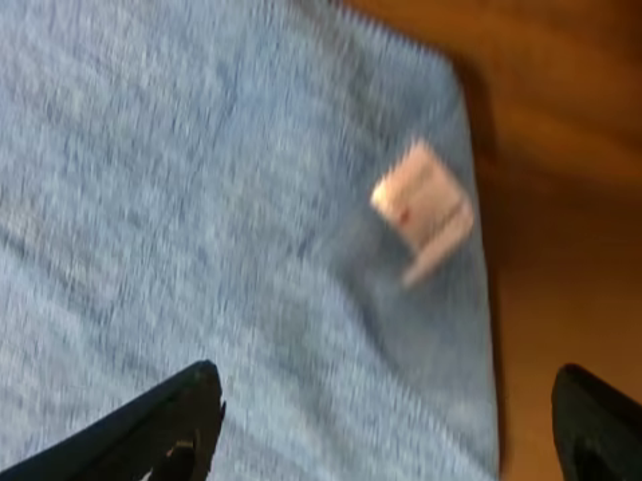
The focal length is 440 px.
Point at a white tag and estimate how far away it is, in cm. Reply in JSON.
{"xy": [420, 200], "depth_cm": 14.3}
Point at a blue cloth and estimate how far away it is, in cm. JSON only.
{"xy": [185, 129], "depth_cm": 14.8}
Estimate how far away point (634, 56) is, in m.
0.135
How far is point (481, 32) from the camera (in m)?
0.139
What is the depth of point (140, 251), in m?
0.151
